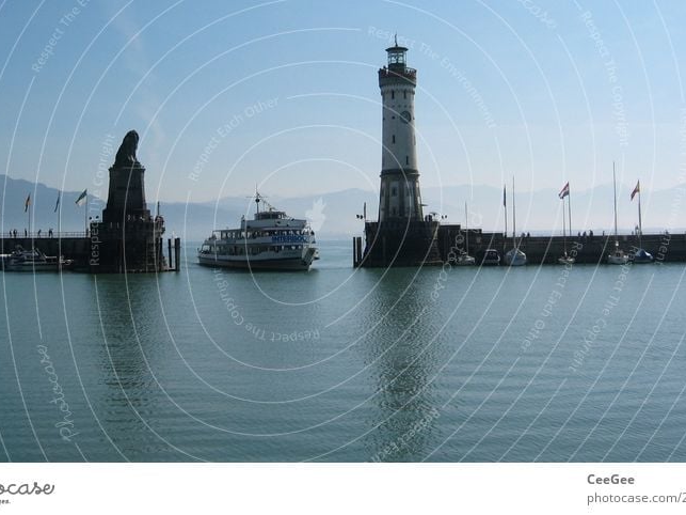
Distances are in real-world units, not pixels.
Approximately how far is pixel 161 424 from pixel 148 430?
61 centimetres

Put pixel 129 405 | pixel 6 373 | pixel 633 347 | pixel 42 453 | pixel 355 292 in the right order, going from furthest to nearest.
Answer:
pixel 355 292 → pixel 633 347 → pixel 6 373 → pixel 129 405 → pixel 42 453

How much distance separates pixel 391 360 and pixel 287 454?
14014 millimetres

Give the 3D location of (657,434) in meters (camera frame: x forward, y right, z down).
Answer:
(24.46, 8.73, 4.90)

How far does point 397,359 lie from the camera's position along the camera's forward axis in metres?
36.7

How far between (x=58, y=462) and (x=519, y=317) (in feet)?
114

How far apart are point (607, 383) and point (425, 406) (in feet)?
24.9

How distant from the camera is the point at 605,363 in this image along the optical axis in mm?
35139

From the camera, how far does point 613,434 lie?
24.7m

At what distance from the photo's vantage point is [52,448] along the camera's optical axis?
22.9 metres

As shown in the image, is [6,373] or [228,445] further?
[6,373]

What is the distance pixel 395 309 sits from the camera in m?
57.1

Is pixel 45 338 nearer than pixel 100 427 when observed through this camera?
No

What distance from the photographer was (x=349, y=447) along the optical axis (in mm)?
23442

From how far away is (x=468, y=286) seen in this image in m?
76.4

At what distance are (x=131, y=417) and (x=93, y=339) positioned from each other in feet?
57.3

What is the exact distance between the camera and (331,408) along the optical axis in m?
27.5

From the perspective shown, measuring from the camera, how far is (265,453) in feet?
75.0

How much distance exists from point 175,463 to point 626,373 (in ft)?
60.9

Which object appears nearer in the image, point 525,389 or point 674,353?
point 525,389

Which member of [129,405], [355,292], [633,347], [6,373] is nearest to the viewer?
[129,405]

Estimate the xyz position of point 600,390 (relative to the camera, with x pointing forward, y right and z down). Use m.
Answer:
(30.08, 8.79, 4.55)

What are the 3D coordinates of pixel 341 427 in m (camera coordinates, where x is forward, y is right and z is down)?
(25.15, -0.03, 4.92)
